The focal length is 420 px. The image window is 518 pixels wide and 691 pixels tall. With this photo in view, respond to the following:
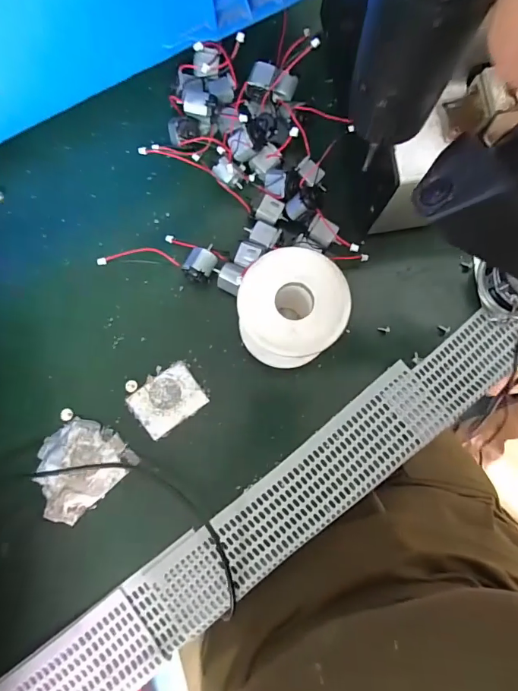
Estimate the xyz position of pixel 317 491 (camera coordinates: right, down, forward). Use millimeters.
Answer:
(39, 99, 286)

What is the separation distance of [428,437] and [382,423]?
0.104 ft

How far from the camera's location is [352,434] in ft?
0.959

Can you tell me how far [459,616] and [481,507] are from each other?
191mm

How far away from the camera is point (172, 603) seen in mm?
272

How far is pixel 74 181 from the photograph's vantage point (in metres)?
0.313

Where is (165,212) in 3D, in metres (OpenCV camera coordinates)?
(-0.069, -0.099, 0.314)

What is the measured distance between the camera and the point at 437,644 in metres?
0.182

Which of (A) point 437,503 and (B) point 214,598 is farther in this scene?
(A) point 437,503

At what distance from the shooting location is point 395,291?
317 millimetres

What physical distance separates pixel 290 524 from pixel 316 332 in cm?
13.4

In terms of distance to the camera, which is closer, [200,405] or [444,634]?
[444,634]

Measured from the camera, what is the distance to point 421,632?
0.623 ft

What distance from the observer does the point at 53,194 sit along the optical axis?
0.311 metres

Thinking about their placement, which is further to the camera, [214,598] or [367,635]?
[214,598]

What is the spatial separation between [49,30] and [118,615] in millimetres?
365

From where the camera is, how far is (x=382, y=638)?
19.6 centimetres

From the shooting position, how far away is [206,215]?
311mm

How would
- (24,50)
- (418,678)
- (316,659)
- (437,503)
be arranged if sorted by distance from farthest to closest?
(437,503) → (24,50) → (316,659) → (418,678)

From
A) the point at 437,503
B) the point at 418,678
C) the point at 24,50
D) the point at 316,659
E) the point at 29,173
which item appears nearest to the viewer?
the point at 418,678

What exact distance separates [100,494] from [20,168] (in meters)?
0.243

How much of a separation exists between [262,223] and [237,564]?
23.2cm

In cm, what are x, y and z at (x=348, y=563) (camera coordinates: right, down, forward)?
(6.4, 15.6, 30.3)
